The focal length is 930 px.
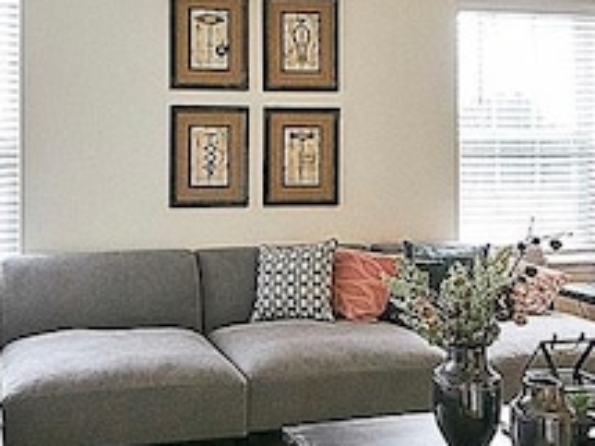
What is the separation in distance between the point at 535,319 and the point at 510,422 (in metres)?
2.33

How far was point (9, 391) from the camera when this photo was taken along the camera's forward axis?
3.32 metres

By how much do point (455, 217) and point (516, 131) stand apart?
61 centimetres

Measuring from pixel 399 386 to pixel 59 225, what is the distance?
1.80 metres

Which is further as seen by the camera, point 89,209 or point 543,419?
point 89,209

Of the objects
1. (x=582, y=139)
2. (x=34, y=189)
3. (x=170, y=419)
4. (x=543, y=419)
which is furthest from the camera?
(x=582, y=139)

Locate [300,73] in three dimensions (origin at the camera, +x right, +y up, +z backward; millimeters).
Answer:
(-1, 780, -4902)

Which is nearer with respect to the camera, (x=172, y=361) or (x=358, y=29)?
(x=172, y=361)

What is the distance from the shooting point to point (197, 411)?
3.58 meters

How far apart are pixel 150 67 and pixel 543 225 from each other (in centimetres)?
243

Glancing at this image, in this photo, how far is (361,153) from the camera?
5.06 metres

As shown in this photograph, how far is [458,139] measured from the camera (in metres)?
5.26

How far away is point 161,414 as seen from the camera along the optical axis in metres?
3.52

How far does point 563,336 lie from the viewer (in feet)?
14.2

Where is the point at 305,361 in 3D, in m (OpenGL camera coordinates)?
(0.02, -0.56, -3.79)

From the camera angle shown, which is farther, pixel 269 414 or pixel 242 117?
pixel 242 117

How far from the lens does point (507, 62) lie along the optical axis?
5.40 metres

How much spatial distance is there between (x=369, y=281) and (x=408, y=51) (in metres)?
1.36

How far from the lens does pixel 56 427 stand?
11.0 feet

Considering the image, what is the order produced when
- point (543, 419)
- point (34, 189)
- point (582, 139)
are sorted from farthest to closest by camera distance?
1. point (582, 139)
2. point (34, 189)
3. point (543, 419)

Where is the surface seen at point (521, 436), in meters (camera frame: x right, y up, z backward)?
(0.54, -0.53, -2.40)

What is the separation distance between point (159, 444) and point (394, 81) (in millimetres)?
2389

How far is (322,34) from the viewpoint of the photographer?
4.94 m
